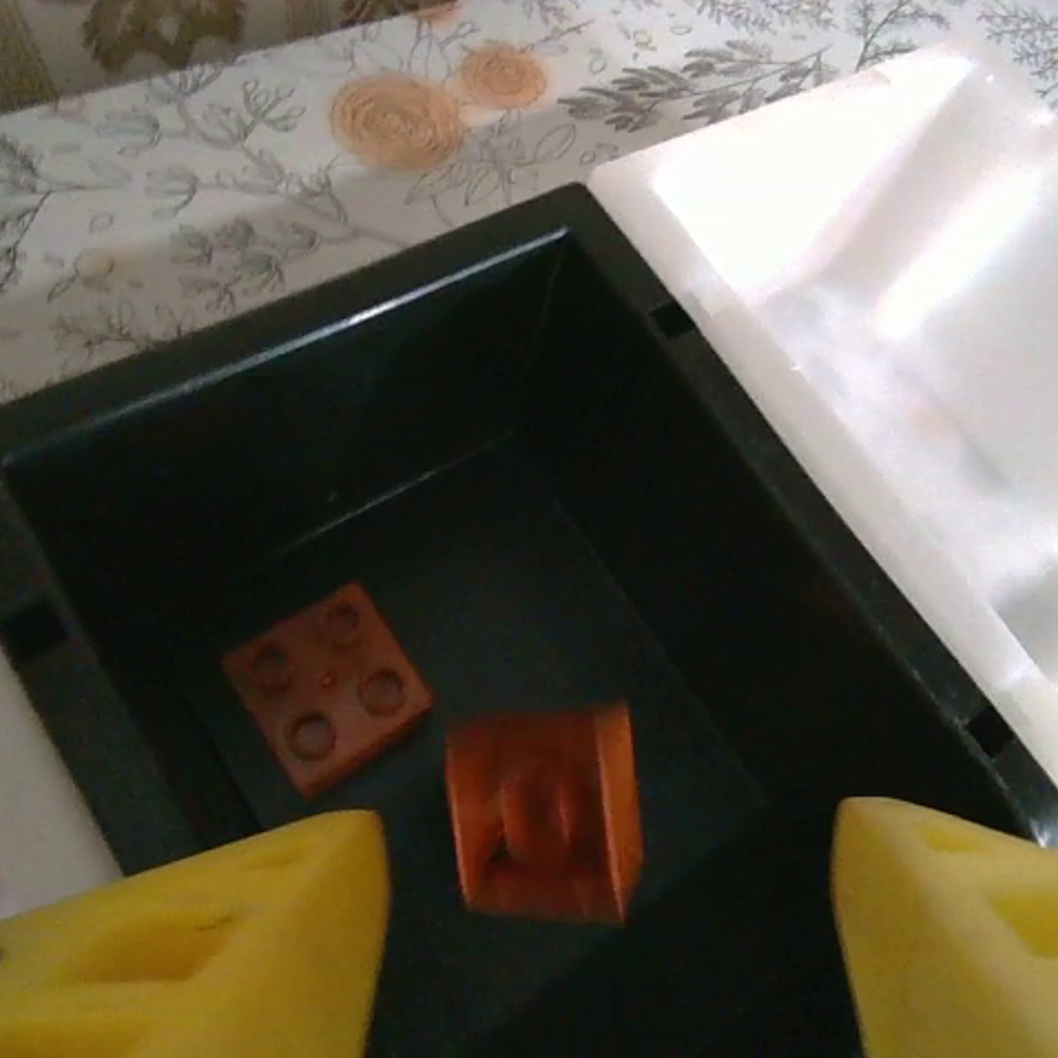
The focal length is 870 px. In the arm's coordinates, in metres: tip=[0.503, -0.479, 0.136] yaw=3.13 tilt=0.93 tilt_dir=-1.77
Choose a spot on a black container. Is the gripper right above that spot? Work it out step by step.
Black container: pixel (275, 421)
Going straight down, the gripper lands at: (522, 887)
Gap right in the image ≈ -0.049 m
Gap up in the image ≈ 0.075 m
Image right, in the arm's axes = (cos(yaw), sin(yaw)) = (cos(3.13), sin(3.13)) = (-1.000, 0.012)
Image up, in the arm's axes = (-sin(yaw), cos(yaw)) = (-0.012, -1.000)
Move = gap right · image right + gap up · image up = -0.049 · (-1.000, 0.012) + 0.075 · (-0.012, -1.000) = (0.048, -0.076) m
Goal = tip + move = (0.503, -0.479) + (0.048, -0.076) = (0.551, -0.555) m
Length of the move = √(0.048² + (-0.076)²) = 0.090 m
Lined up (within 0.02 m)? 0.090 ≥ 0.02, so no
